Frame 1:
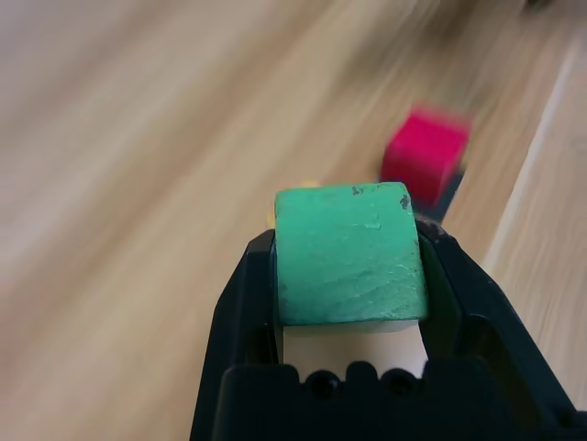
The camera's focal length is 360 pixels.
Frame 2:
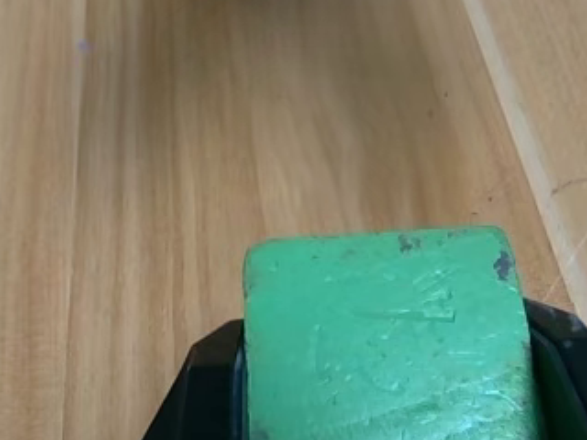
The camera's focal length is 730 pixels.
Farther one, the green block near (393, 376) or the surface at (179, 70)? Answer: the surface at (179, 70)
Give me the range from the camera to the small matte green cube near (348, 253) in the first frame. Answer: 4.3 inches
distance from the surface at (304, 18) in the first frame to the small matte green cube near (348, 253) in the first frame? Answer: 12.3 inches
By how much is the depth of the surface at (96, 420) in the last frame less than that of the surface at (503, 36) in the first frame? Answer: 5.2 inches
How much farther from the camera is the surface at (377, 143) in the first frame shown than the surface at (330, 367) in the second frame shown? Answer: 6.2 inches
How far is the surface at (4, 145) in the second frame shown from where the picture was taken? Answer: 9.1 inches
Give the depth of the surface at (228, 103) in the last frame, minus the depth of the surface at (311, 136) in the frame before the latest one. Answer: -1.4 inches
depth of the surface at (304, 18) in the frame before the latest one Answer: 13.7 inches
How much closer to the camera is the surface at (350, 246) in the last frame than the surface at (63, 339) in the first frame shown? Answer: 3.9 inches
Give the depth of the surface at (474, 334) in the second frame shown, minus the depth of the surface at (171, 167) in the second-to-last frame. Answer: -6.5 inches
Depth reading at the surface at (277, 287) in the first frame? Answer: 4.2 inches
